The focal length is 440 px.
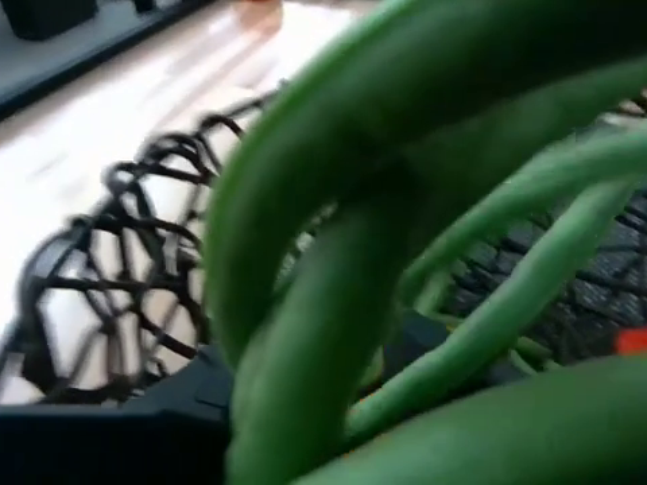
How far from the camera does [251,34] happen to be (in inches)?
21.07

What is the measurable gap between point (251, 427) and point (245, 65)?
470 mm

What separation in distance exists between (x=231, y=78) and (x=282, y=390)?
44.1 centimetres

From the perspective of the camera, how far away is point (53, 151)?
344 millimetres

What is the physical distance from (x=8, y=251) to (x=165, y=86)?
238 millimetres

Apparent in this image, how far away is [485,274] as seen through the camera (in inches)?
9.58

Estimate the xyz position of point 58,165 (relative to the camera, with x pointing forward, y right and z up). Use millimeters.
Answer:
(331, -209, 61)

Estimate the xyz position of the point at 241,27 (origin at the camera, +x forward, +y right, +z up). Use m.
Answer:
(0.555, -0.105, 0.276)

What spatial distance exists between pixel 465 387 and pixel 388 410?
0.044 ft

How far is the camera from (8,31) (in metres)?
2.940

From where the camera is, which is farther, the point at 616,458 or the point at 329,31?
the point at 329,31

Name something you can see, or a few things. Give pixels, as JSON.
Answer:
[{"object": "long green beans", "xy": [403, 271]}]

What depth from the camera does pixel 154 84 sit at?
43.4cm

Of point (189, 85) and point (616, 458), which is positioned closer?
point (616, 458)

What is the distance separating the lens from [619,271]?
0.254 m

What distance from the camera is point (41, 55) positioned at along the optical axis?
8.685ft

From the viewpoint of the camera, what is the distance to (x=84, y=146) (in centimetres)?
35.1

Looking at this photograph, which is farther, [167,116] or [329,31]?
[329,31]
